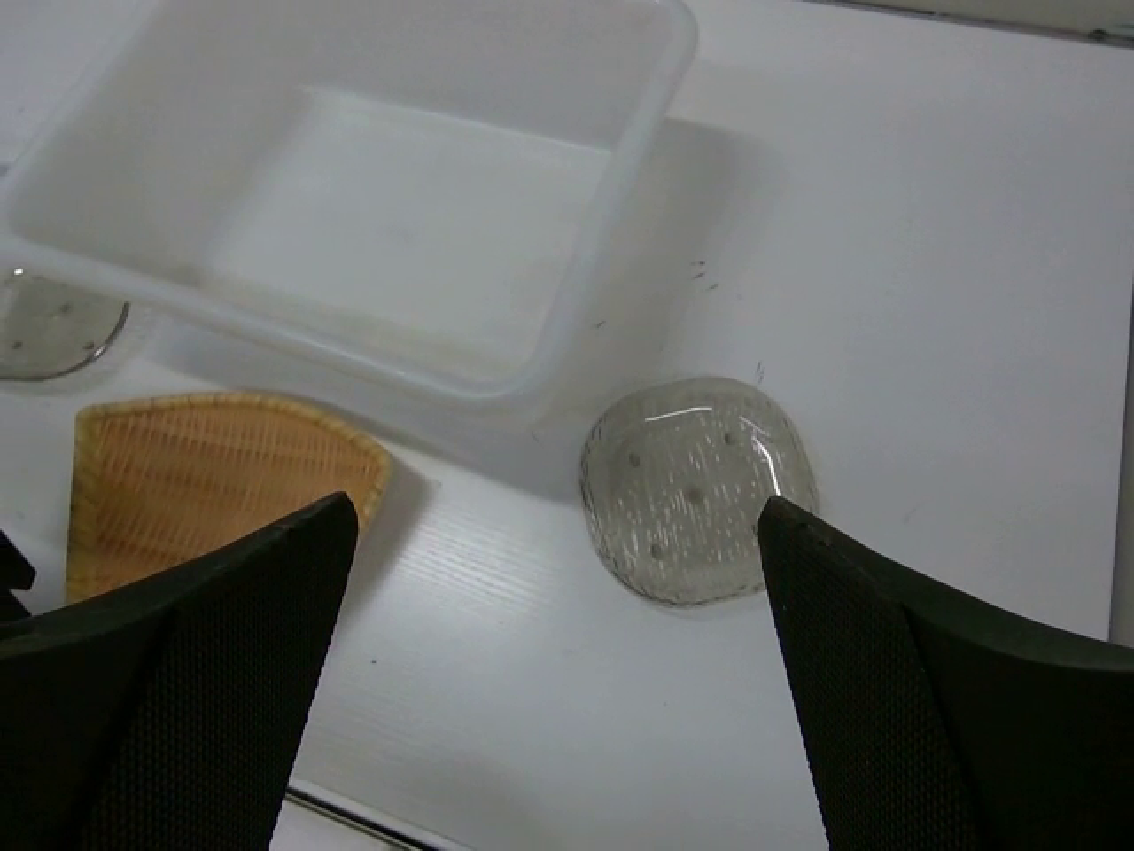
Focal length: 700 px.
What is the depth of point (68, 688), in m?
0.067
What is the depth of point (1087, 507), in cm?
42.8
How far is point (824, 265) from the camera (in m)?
0.509
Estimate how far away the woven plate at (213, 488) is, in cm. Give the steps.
Real span ≈ 20.5 cm
Edge pixels: (69, 508), (366, 434)
Span in the image = √((366 − 69)² + (508 − 434)²) = 306 px
Distance from the camera = focal length × real span / span in the image = 700 × 20.5 / 306 = 46.9 cm
